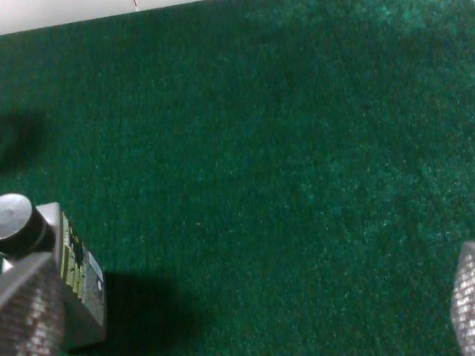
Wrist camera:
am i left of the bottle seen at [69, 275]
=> no
